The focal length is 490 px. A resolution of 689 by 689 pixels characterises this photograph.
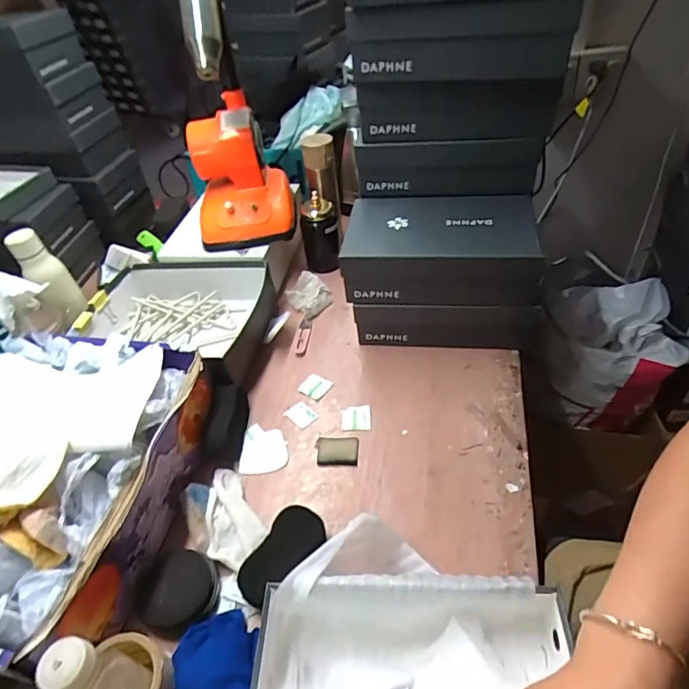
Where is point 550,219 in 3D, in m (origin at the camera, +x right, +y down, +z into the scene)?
(0.497, -0.301, 1.174)

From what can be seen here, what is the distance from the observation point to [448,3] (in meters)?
0.60

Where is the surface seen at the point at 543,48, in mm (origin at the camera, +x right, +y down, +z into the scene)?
(253, -375, 619)

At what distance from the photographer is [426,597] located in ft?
1.62

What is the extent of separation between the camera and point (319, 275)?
3.257 feet

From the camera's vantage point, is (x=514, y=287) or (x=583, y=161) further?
(x=583, y=161)

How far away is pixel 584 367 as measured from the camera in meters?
0.93

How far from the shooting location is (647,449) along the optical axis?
1.04m

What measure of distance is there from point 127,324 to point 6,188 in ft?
1.35

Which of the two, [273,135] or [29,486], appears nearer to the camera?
[29,486]

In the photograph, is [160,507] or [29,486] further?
[160,507]

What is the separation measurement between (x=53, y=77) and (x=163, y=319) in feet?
1.69

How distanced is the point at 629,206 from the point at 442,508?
1.07 meters

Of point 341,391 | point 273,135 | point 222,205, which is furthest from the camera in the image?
point 273,135

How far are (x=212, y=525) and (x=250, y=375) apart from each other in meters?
0.25

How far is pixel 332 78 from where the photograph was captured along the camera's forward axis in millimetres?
1332

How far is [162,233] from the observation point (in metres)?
1.17

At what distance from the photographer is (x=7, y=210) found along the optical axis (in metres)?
1.02

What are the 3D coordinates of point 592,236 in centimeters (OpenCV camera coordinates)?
(65.5, -28.6, 128.8)

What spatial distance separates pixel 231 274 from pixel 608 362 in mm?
734

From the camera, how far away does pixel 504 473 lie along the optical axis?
2.182 ft

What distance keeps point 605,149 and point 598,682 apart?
113.4 cm

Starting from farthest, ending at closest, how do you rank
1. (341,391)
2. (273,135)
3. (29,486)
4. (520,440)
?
(273,135) → (341,391) → (520,440) → (29,486)
